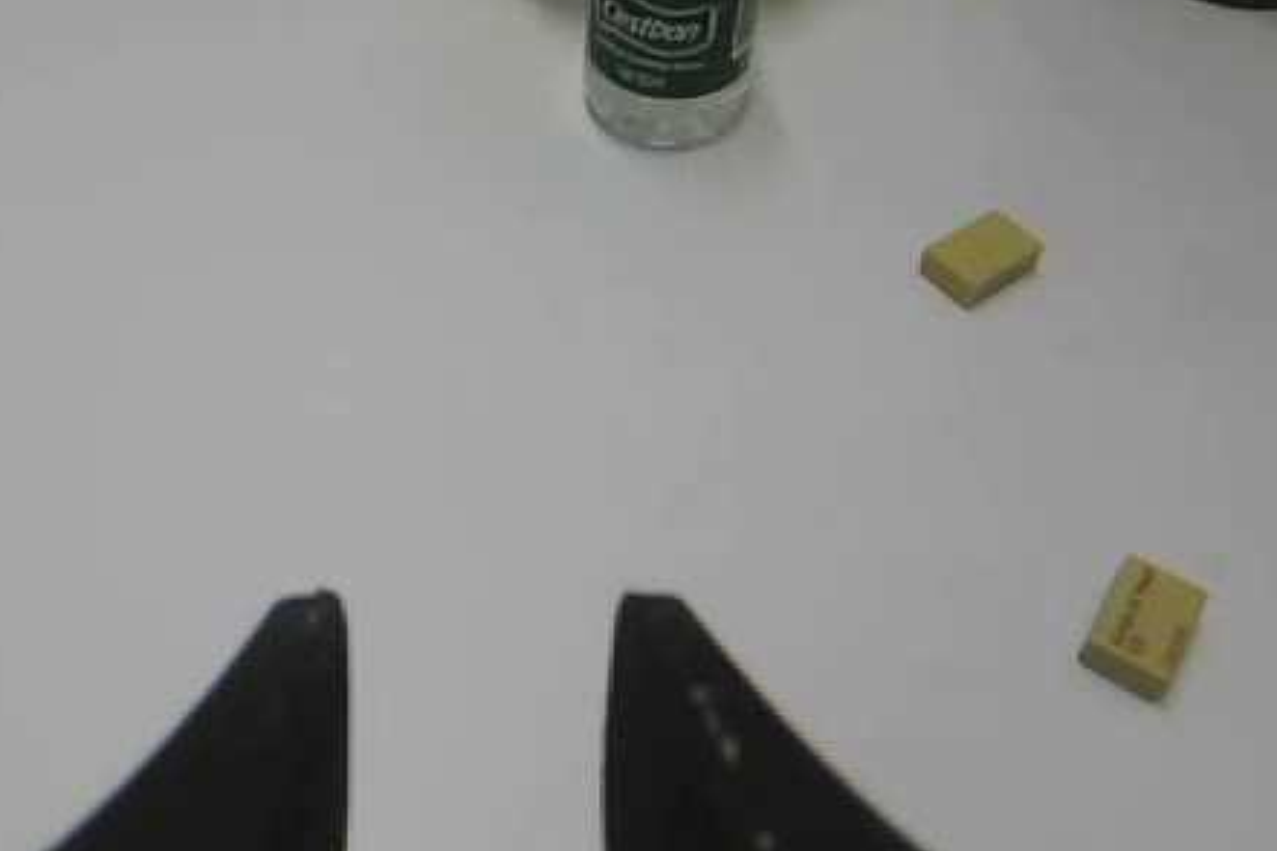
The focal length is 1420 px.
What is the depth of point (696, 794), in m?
0.086
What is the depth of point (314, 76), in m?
0.537
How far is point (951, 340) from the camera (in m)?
0.444
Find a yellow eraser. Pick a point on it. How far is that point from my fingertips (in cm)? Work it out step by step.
Where the fingertips would meet: pixel (469, 689), depth ≈ 12.0 cm
Yellow eraser: pixel (1148, 620), depth ≈ 36.6 cm
Forward = object depth - fingertip depth = 36.6 - 12.0 = 24.6 cm
Right of the fingertips ≈ 17.7 cm
Down from the fingertips ≈ 4.6 cm
Total distance = √(forward² + right² + down²) = √(24.6² + 17.7² + 4.6²) = 30.7 cm
